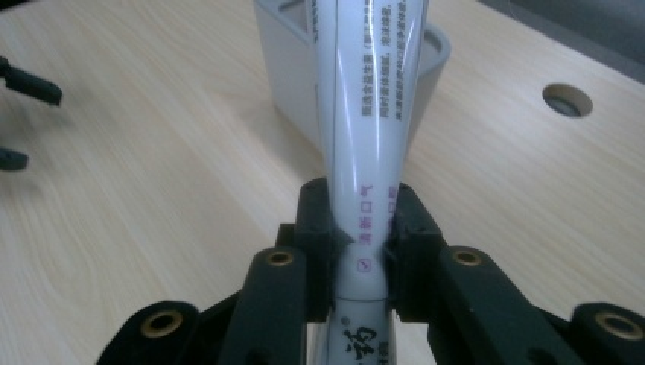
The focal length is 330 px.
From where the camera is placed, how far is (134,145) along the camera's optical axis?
0.317 metres

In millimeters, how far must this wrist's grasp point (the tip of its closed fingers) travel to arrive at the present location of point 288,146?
211

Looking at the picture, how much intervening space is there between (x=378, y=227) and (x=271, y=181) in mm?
222

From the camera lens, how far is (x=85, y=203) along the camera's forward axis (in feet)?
0.937

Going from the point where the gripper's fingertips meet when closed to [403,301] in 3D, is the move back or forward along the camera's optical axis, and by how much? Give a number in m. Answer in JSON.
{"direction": "back", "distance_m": 0.034}

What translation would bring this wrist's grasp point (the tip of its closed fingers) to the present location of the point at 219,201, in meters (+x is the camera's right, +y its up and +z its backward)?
(-0.097, -0.010, -0.174)

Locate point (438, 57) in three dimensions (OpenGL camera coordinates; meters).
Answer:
(0.074, 0.080, -0.210)

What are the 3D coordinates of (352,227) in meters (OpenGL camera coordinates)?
(0.008, -0.011, -0.082)

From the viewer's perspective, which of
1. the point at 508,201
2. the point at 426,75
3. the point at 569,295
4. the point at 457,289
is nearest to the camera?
the point at 457,289

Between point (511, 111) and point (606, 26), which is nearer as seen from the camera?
point (511, 111)

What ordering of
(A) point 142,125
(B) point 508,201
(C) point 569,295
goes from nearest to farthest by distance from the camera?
(C) point 569,295, (B) point 508,201, (A) point 142,125

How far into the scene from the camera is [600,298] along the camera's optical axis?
24.4cm

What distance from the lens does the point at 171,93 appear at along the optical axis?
351 millimetres

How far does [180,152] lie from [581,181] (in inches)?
14.58

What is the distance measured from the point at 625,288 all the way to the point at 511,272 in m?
0.083

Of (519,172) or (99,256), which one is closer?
(99,256)

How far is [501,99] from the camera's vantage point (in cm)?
34.8

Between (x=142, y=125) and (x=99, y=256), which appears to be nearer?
(x=99, y=256)

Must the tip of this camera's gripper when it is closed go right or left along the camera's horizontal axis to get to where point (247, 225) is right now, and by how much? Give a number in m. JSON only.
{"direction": "left", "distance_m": 0.071}

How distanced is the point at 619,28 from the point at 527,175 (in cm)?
177.6

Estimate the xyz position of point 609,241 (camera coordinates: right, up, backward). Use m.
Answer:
(0.234, -0.048, -0.267)

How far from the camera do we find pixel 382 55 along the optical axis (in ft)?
0.254

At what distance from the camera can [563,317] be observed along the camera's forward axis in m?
0.237

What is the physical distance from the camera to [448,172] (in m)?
0.301

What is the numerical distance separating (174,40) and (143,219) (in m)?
0.237

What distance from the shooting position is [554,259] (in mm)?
259

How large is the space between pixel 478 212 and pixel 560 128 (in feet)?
0.462
